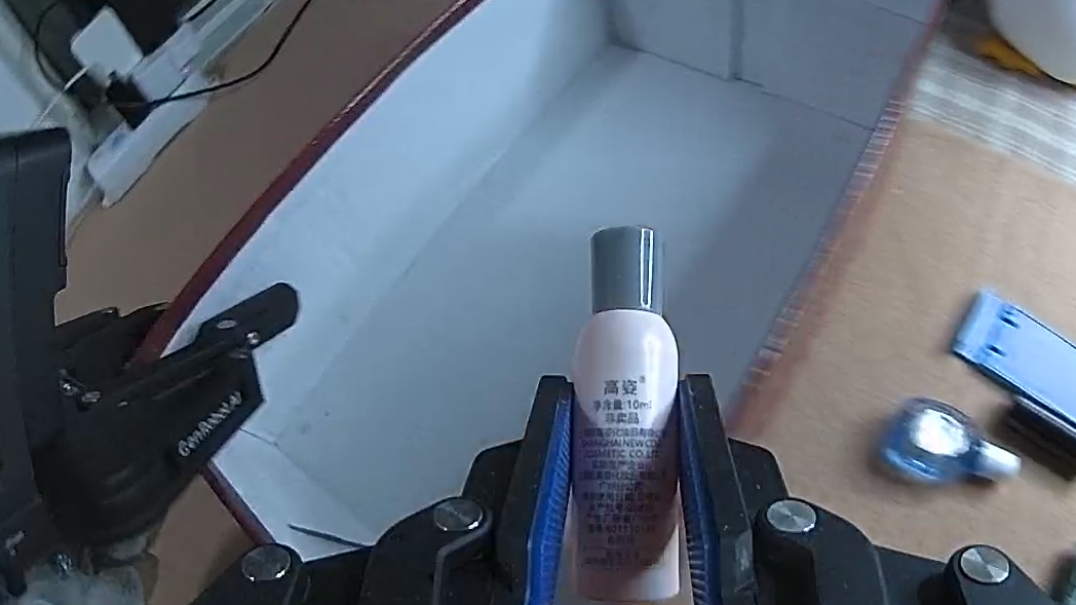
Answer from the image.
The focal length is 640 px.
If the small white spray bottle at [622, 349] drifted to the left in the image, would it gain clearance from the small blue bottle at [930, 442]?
yes
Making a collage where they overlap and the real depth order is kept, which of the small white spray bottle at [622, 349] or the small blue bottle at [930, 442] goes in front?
the small white spray bottle
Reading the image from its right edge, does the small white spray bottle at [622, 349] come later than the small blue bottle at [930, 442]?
yes
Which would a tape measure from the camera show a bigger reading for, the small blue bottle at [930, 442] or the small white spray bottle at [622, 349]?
the small blue bottle
